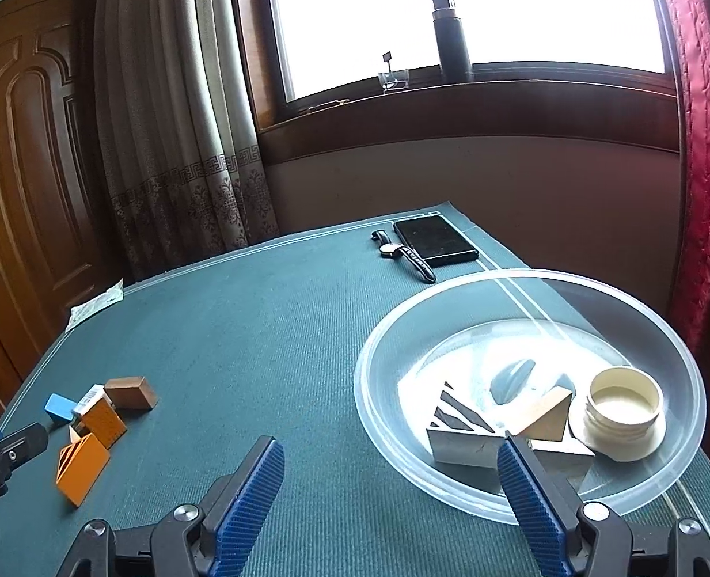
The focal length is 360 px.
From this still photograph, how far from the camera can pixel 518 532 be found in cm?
12.6

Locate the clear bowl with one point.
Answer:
(391, 345)

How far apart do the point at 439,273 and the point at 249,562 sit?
0.331 meters

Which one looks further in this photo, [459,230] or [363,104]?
[363,104]

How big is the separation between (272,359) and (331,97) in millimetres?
800

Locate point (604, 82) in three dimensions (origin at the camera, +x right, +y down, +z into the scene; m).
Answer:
(0.486, -0.461, 0.510)

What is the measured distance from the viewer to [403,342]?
0.842 feet

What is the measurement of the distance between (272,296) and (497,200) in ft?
1.652

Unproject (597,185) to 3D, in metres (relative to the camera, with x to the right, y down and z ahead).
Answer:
(0.445, -0.217, 0.540)

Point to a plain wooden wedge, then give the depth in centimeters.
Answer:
(543, 421), 15.2 centimeters

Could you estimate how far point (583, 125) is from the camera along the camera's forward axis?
20.01 inches

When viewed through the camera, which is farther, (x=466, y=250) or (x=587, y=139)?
(x=587, y=139)

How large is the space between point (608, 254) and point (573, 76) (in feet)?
1.280

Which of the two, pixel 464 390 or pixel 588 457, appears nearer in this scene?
pixel 588 457

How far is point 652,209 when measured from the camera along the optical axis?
0.484 meters

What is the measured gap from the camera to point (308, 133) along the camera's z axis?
853mm

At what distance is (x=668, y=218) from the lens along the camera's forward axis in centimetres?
46.9

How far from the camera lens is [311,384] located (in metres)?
0.262

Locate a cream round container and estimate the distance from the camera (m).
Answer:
(625,404), 0.161 m

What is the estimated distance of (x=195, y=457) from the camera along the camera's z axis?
21.5 cm

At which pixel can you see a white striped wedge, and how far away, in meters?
(457,426), 0.161 meters
